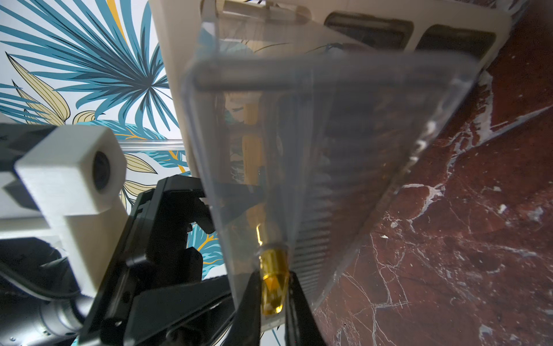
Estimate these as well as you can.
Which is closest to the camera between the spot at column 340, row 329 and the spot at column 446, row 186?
The spot at column 446, row 186.
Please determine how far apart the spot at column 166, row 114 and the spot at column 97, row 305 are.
Approx. 68.9 cm.
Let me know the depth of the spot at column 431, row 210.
Approx. 21.5 cm.
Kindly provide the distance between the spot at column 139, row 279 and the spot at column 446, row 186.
Approx. 28.1 cm.
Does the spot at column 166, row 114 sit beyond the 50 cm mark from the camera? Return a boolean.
True
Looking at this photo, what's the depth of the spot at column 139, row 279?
Approx. 12.6 cm.
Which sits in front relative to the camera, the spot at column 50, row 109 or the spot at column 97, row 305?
The spot at column 97, row 305.
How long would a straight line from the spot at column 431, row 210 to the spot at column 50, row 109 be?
Approx. 98.8 cm.
